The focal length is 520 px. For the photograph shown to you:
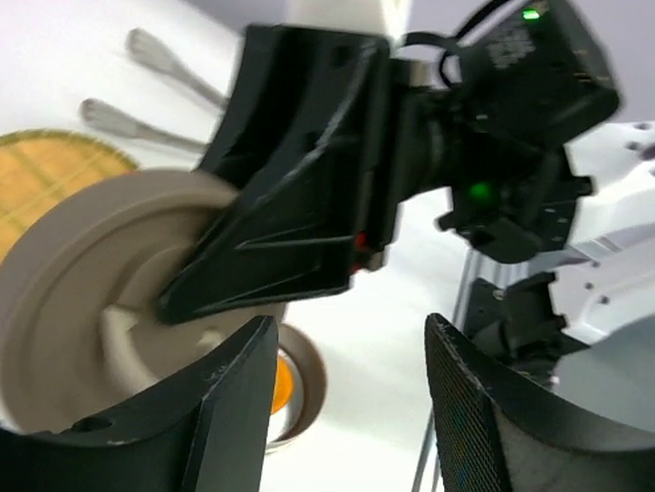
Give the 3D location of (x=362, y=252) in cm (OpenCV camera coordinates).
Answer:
(1.5, 0.3, 22.4)

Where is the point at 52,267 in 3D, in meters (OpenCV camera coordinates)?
(-0.081, 0.006, 0.155)

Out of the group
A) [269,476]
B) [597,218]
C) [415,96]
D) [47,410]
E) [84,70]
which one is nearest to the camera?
[47,410]

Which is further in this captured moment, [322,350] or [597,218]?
[322,350]

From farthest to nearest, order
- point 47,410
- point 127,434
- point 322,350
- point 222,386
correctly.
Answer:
point 322,350, point 47,410, point 222,386, point 127,434

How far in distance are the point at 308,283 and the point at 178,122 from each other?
431mm

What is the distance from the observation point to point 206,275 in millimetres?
183

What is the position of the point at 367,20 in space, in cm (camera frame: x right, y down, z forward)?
(1.6, -8.9, 20.6)

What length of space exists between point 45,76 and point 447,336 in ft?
1.85

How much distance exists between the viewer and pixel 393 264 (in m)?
0.62

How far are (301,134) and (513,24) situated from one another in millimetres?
119

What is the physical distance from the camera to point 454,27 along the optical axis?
2.109 feet

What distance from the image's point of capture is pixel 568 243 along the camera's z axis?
0.32 metres

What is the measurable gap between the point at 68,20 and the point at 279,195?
53.6cm

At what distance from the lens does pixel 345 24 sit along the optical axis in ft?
0.69

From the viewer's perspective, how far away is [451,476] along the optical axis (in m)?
0.10

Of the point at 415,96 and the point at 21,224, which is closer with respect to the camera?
the point at 415,96

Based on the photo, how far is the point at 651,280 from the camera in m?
0.41

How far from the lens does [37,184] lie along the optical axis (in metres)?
0.48

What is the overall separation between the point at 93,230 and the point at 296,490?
0.37 meters

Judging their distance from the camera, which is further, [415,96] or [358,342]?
[358,342]

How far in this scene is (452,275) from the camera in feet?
2.13

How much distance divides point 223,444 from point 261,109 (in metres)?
0.15
